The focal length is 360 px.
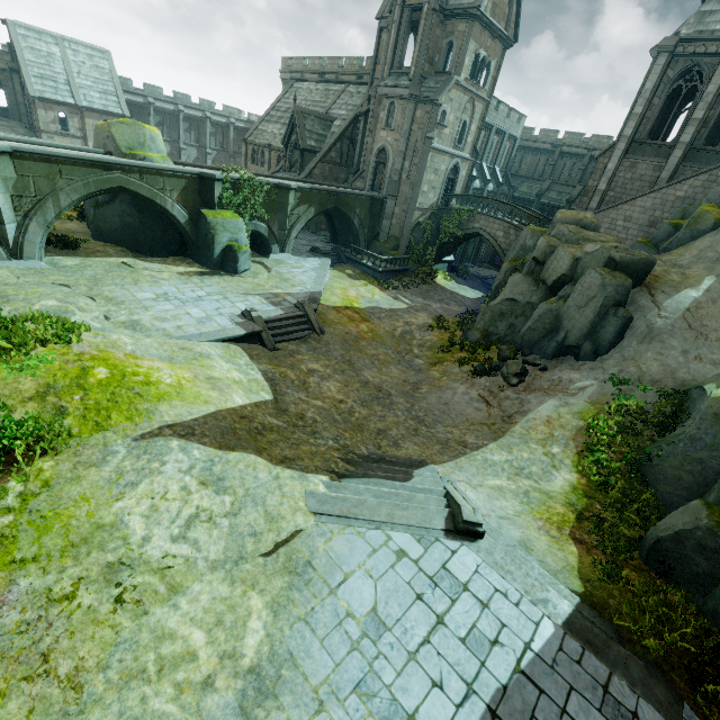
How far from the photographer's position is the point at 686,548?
8039 millimetres

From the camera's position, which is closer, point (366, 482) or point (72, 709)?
point (72, 709)

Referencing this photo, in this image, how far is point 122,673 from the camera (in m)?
5.34

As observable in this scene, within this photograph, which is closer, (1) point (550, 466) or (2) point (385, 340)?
(1) point (550, 466)

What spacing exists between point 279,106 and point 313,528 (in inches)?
1856

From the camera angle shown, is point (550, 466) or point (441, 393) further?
point (441, 393)

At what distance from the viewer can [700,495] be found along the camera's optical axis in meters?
9.71

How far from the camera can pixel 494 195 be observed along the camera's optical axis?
42.0 meters

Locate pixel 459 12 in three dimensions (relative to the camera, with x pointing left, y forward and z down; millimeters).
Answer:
(-7186, 25984, -25051)

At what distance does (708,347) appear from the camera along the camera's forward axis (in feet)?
45.9

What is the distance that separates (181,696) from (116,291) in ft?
52.6

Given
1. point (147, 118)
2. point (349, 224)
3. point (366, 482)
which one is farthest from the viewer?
point (147, 118)

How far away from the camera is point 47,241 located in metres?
19.1

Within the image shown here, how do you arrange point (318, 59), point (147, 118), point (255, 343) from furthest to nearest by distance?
point (147, 118)
point (318, 59)
point (255, 343)

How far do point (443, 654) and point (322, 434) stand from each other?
6.70 metres

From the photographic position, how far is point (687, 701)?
645 cm

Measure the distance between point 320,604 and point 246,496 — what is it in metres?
2.69

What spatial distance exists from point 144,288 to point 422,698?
18.3m

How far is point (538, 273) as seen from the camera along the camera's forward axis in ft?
66.2

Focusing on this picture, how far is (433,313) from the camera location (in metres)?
26.6

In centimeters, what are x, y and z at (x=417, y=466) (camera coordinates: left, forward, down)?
(-183, 1138, 336)

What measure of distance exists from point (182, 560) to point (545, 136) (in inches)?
2170

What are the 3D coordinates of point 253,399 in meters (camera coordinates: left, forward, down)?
(3.54, 11.99, 1.33)
